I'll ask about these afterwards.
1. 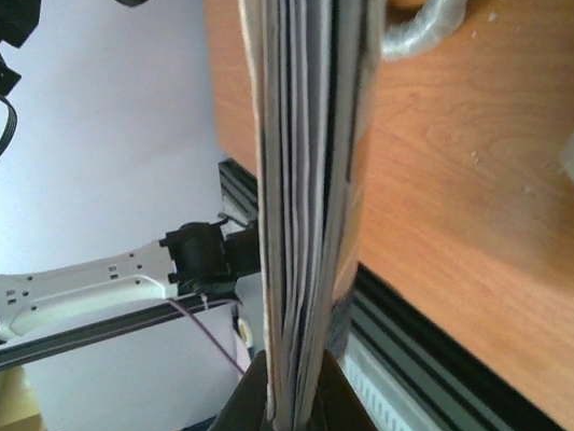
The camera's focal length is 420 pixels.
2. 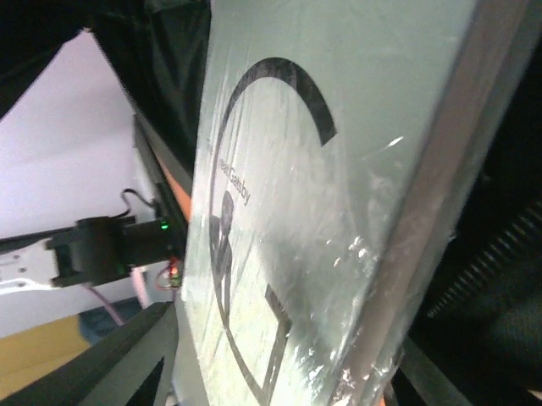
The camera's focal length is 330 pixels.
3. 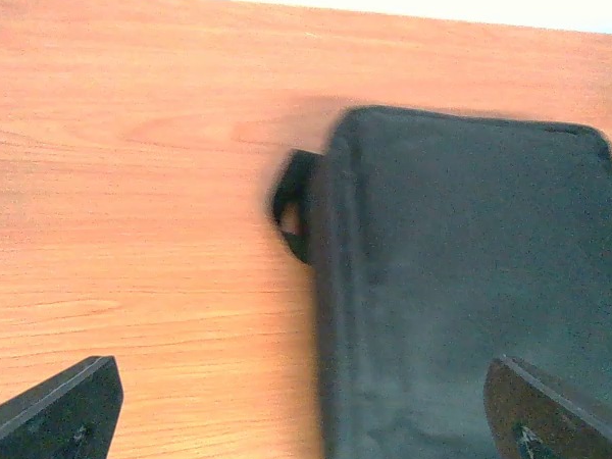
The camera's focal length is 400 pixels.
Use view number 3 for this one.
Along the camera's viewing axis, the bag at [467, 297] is 30.3 cm out.
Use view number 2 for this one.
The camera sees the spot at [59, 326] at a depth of 296.4 cm.
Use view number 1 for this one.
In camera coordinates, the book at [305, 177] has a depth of 5.4 cm.
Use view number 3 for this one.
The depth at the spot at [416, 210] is 32.3 cm.
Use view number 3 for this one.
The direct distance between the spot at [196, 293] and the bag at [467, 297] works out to 22.2 cm.
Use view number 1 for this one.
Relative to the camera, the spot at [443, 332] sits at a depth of 29.7 cm.
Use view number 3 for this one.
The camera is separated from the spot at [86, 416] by 7.9 cm.
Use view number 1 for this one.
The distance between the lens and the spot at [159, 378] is 95.7 cm.
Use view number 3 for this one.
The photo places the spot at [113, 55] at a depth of 43.0 cm.
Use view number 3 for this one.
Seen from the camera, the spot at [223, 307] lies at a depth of 34.4 cm.
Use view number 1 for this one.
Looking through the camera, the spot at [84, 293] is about 46.9 cm away.
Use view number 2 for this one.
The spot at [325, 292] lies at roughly 7.5 cm from the camera.
